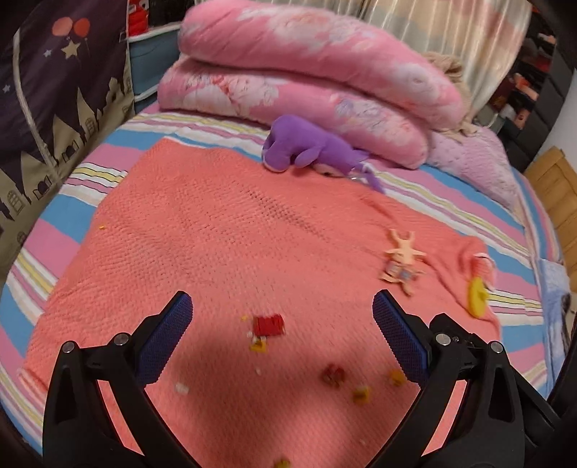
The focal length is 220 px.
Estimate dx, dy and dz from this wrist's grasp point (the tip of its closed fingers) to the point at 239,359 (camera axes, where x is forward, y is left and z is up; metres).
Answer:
(0.094, 0.052, -0.113)

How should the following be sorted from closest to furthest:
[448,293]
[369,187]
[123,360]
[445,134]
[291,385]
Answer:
[123,360], [291,385], [448,293], [369,187], [445,134]

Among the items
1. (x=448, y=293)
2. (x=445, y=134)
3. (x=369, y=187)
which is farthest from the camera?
(x=445, y=134)

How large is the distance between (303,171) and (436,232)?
295mm

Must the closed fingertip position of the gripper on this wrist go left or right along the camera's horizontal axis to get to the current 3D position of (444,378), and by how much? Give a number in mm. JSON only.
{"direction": "right", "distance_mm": 50}

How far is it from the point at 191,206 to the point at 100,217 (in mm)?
157

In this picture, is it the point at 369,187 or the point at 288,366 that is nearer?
the point at 288,366

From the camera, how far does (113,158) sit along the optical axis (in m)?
0.35

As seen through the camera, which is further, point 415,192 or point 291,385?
point 415,192

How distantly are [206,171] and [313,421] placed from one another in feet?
1.30

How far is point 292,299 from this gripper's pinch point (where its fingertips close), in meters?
0.15

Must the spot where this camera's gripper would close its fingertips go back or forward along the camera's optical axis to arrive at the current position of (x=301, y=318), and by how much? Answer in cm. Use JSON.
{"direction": "forward", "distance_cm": 13.4}

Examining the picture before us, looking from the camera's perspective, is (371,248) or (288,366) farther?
(371,248)

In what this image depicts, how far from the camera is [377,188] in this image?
1.286 feet

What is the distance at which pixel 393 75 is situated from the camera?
319 millimetres

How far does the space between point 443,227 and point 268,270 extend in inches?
14.94

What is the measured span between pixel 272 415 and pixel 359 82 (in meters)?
0.56

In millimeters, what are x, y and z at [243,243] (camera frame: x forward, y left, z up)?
(309, 59, -17)

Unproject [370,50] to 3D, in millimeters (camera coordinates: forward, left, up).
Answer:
(296, -161, 343)

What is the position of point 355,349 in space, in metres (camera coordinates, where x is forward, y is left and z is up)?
(0.245, -0.088, -0.149)

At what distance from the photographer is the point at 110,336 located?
18.8cm

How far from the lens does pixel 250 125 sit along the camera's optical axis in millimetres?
476

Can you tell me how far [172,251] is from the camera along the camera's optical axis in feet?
0.92

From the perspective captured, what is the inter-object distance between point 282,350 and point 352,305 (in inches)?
4.47

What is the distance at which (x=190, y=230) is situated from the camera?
0.998 feet

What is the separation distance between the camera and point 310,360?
9.16 inches

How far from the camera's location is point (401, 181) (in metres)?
0.47
